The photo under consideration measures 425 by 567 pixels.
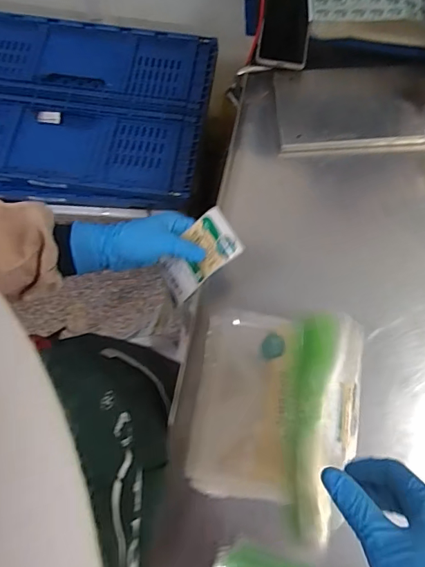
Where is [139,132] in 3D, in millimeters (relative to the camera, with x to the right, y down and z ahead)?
(-150, -336, 889)

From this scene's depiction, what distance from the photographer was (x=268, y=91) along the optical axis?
69.9cm

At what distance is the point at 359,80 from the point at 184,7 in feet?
1.626

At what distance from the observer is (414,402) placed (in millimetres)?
571

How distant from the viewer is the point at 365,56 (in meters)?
0.612

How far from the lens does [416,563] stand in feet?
0.955

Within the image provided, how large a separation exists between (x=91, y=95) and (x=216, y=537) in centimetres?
83.3

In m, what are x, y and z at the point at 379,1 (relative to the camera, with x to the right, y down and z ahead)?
(0.247, -0.422, 0.537)

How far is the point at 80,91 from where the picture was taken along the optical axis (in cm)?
91.0

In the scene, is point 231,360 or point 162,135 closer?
point 231,360

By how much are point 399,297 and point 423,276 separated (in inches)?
2.00

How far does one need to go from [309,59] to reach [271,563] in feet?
2.279

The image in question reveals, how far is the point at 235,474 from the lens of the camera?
0.574m

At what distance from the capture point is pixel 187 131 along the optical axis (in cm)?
87.3

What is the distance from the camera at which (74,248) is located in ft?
1.694

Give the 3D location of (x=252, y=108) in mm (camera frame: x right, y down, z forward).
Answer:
(76, -324, 715)

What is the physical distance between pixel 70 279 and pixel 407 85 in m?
1.172

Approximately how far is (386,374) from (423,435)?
0.276ft

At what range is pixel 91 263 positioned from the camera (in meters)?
0.524
